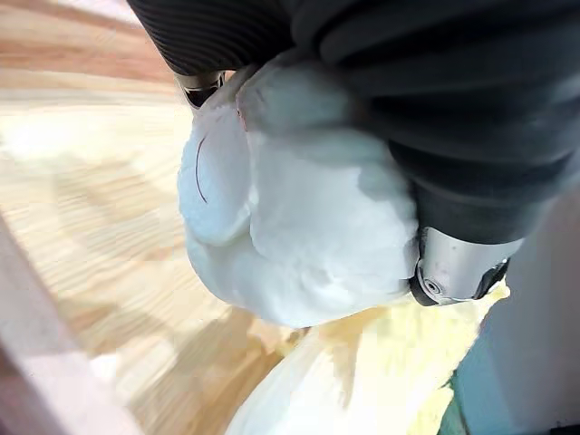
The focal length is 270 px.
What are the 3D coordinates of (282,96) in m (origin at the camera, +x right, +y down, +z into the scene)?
(-0.005, -0.038, 0.080)

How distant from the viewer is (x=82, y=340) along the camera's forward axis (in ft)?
0.460

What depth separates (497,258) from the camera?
75 millimetres

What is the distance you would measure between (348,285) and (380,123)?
0.050 meters

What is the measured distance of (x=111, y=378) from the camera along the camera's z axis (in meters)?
0.145

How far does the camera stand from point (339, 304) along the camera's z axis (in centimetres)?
9.0

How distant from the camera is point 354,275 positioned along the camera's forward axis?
8.8 cm

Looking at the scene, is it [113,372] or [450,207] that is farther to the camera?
[113,372]

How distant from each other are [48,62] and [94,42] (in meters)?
0.028

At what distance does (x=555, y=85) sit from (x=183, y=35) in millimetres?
92

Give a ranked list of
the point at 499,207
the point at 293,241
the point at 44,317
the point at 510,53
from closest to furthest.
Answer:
the point at 510,53 → the point at 499,207 → the point at 293,241 → the point at 44,317

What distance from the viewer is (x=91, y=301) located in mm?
150

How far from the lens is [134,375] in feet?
0.505

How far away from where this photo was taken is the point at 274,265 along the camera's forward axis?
0.288 feet

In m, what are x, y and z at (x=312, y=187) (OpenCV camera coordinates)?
(0.004, -0.012, 0.081)

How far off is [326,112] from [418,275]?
59mm

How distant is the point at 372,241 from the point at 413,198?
0.68 inches

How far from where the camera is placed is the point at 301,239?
8.5 cm

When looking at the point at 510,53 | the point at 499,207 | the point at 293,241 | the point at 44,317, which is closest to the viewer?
the point at 510,53

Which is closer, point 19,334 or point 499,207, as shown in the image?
point 499,207

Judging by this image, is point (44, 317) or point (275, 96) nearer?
point (275, 96)

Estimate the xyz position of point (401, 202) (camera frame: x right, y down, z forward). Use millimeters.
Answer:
(30, -7, 78)

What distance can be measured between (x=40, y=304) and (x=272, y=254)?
0.118 meters
